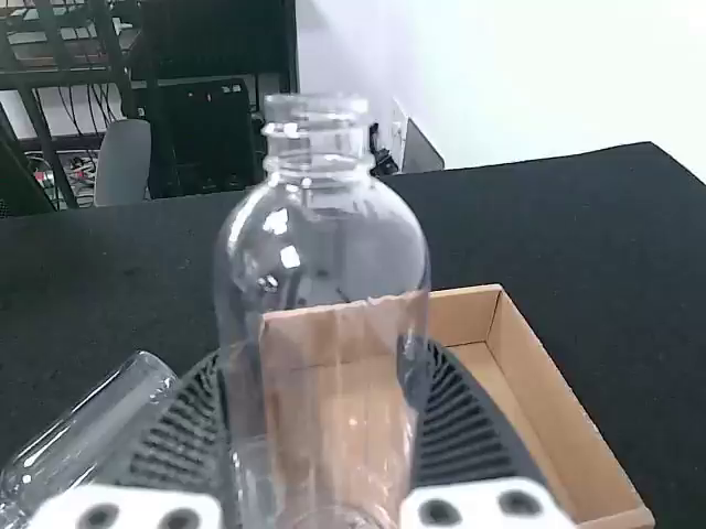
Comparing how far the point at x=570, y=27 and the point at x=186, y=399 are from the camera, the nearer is the point at x=186, y=399.
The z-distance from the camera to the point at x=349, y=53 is 162cm.
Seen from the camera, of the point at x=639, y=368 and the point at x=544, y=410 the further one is the point at x=639, y=368.
